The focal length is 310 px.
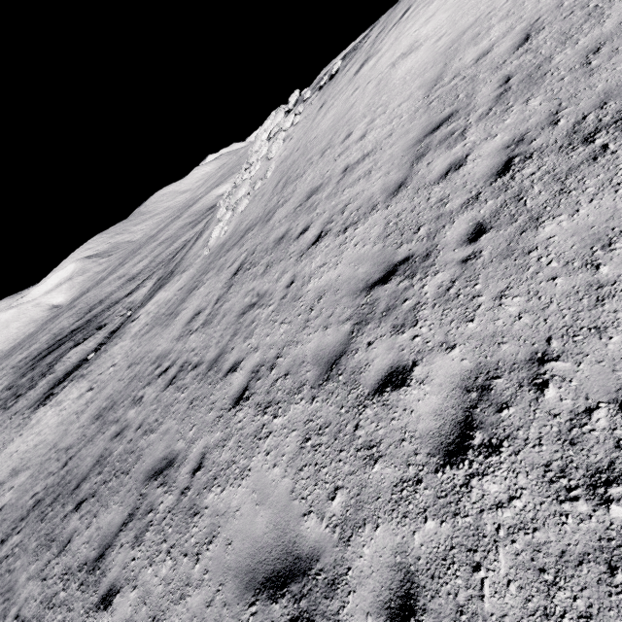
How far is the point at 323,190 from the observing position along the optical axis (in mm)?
9438

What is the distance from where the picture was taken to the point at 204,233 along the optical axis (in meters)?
21.8

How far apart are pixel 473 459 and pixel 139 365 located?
12.9 m

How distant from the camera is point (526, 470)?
2.46 metres

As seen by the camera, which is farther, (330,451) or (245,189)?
(245,189)

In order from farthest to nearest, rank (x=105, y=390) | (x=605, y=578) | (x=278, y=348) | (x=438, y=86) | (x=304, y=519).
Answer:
(x=105, y=390)
(x=438, y=86)
(x=278, y=348)
(x=304, y=519)
(x=605, y=578)

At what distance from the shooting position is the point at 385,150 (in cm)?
800

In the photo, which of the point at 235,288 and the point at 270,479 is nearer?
the point at 270,479

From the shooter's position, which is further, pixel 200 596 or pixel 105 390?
pixel 105 390

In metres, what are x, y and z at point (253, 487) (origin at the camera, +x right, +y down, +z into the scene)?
(-0.81, 2.46, 4.34)

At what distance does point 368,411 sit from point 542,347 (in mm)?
1922

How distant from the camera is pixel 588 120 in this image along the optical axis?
164 inches

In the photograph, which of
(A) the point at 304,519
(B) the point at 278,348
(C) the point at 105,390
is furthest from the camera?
(C) the point at 105,390

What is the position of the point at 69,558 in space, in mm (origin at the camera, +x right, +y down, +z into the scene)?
(-5221, 5347, 6723)

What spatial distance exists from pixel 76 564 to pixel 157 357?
6284mm

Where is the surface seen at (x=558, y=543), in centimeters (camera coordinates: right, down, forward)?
(168, 158, 212)

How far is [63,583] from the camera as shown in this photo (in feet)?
20.5

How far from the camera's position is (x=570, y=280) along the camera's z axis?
3094 millimetres

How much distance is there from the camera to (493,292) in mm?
3602

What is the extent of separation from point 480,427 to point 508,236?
8.03 ft

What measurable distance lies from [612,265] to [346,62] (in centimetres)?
1664

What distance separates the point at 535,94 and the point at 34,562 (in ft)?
48.5

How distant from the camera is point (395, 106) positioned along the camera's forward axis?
29.7ft
